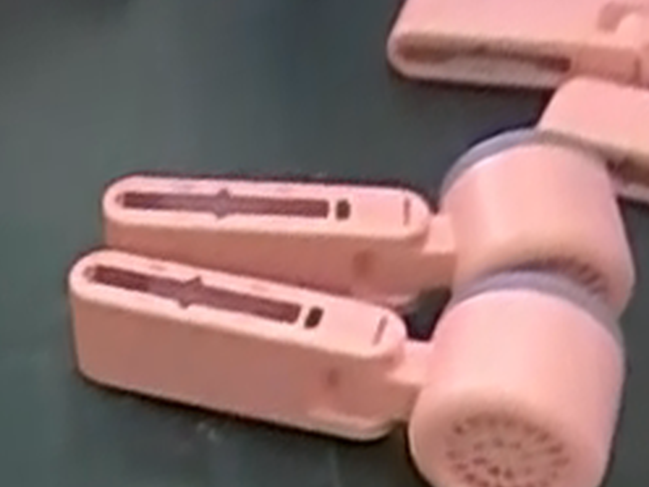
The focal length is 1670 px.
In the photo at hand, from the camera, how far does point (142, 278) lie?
1.706 ft

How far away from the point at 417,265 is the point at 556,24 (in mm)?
178

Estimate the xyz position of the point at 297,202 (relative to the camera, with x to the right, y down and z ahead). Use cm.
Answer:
(-0.9, -1.3, 53.8)

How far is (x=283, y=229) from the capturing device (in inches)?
20.82

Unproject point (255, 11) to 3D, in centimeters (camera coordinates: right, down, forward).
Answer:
(-3.1, -10.3, 75.4)

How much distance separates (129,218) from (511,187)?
0.122 metres

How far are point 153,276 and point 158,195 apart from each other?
0.032 m

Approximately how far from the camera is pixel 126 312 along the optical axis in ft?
1.691

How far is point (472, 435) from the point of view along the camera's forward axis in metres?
0.485

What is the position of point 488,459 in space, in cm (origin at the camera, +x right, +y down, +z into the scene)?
(4.8, 6.4, 49.0)

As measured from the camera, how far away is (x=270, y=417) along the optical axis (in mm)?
517

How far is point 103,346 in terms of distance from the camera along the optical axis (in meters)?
0.520

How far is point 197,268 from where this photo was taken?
0.518 meters

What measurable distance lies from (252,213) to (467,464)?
10.7 centimetres

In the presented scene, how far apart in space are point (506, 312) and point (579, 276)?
0.181 ft

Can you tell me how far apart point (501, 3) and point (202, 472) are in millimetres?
267

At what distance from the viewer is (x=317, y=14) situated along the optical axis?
29.93 inches

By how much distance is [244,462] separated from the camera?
0.513 meters
